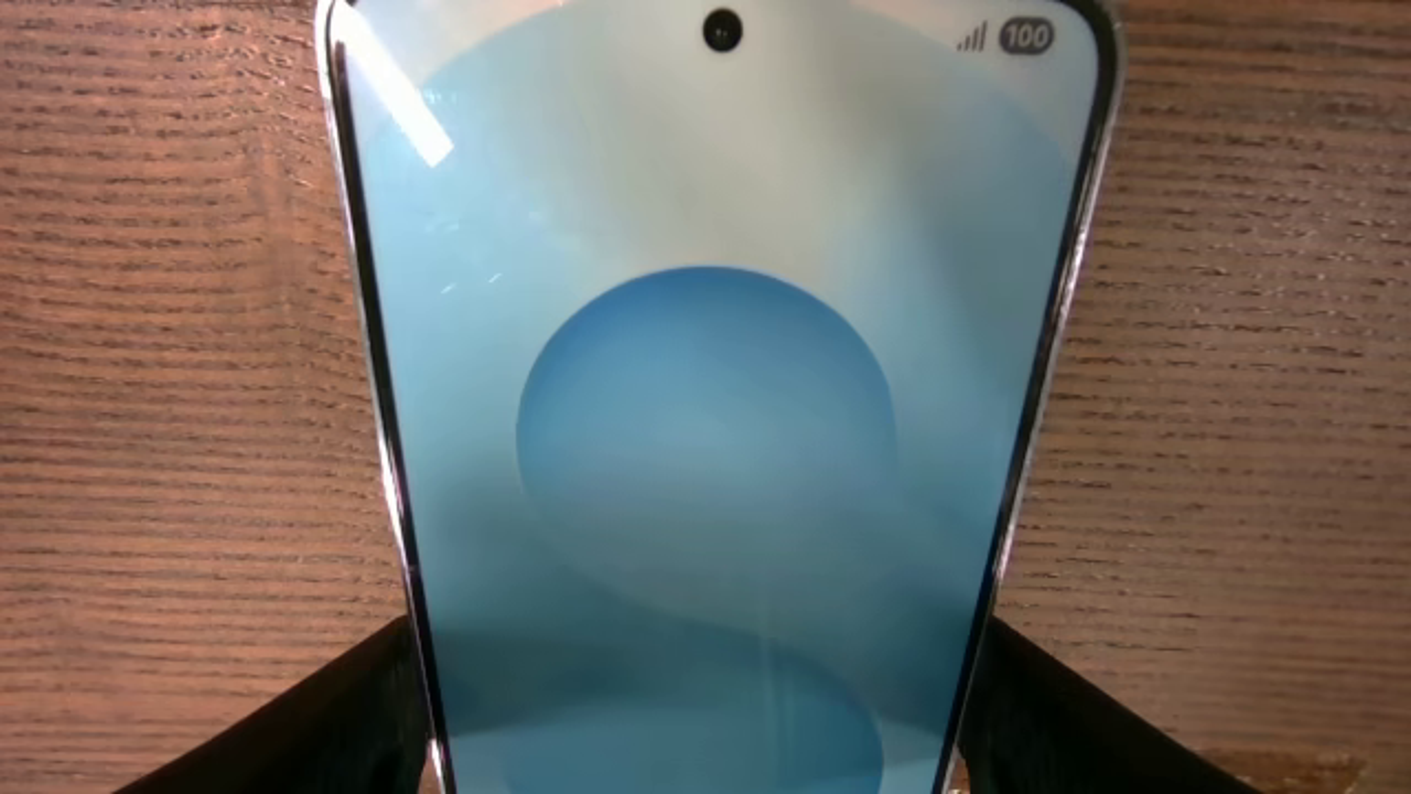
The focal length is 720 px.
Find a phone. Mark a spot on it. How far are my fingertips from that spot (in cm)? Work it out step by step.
Where the fingertips would meet: at (699, 652), depth ≈ 9.5 cm
Phone: at (717, 208), depth ≈ 6.3 cm
Forward = object depth - fingertip depth = 6.3 - 9.5 = -3.2 cm
Right of the fingertips ≈ 0.2 cm
Down from the fingertips ≈ -5.0 cm
Distance = √(forward² + right² + down²) = √((-3.2)² + 0.2² + (-5.0)²) = 5.9 cm
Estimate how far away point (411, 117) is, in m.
0.059
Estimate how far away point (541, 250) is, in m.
0.063
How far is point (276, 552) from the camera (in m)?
0.091
